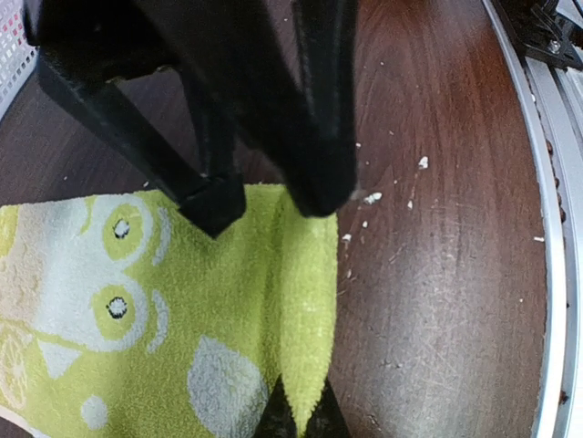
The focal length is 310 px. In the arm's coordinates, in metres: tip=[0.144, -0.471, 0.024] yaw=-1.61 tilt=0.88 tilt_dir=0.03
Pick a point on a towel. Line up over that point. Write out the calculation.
Towel: pixel (144, 328)
Where the gripper would land: (304, 386)
Offset right in the picture ≈ -0.066 m
Offset up in the picture ≈ 0.017 m
Picture right, in the arm's axes = (cos(yaw), sin(yaw)) = (cos(-1.61), sin(-1.61)) = (-0.039, -0.999)
Picture up, in the arm's axes = (-sin(yaw), cos(yaw)) = (0.999, -0.039)
Move = offset right * picture right + offset up * picture up = -0.066 * (-0.039, -0.999) + 0.017 * (0.999, -0.039) = (0.020, 0.065) m
New position = tip + move = (0.144, -0.471) + (0.020, 0.065) = (0.164, -0.406) m
Distance to move = sqrt(0.020^2 + 0.065^2) = 0.068 m
Already lined up (within 0.02 m)? 0.068 >= 0.02, so no
